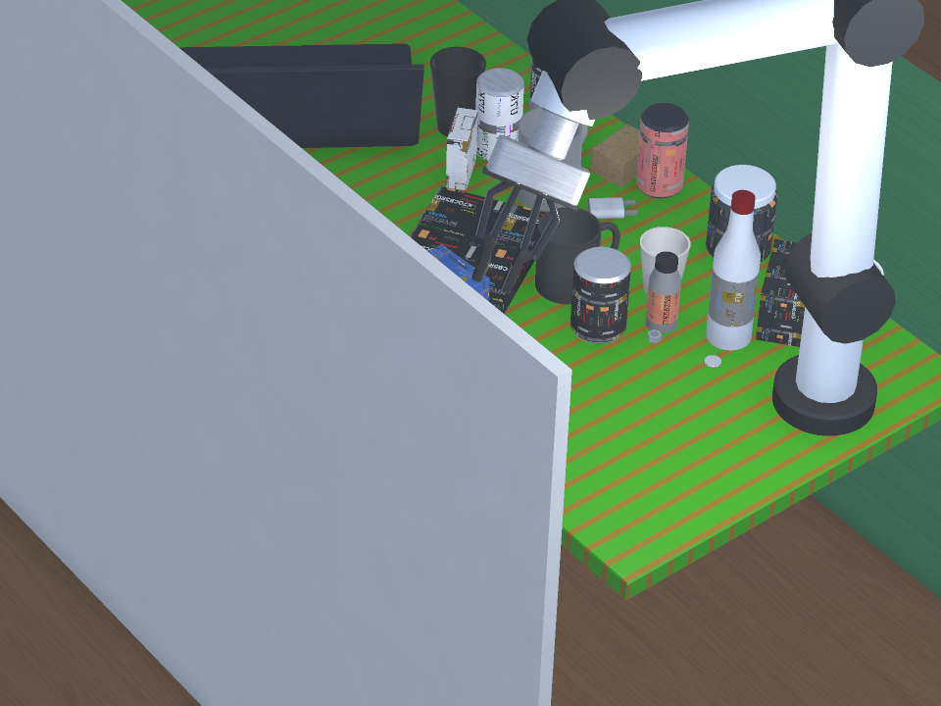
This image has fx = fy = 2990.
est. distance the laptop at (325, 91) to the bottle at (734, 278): 2 feet
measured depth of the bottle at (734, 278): 13 feet
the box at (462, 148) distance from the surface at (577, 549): 2 feet
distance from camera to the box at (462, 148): 14 feet
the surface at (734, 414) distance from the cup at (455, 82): 2 feet
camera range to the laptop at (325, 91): 13 feet
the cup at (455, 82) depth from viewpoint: 14 feet
